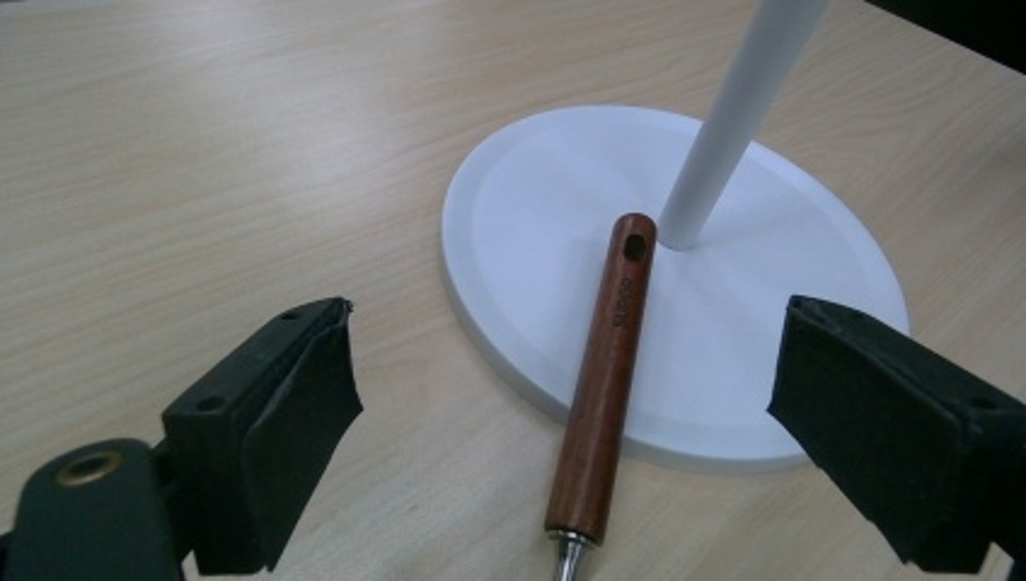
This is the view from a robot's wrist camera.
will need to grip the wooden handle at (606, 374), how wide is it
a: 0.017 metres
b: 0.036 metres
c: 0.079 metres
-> a
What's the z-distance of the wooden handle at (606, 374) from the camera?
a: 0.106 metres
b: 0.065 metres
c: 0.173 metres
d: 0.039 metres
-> c
